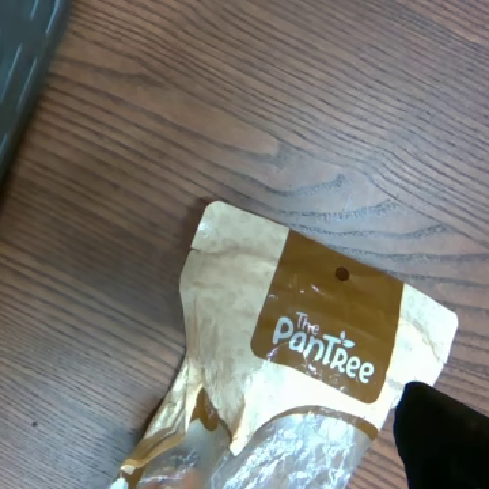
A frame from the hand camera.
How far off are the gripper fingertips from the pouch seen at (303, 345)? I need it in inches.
5 in
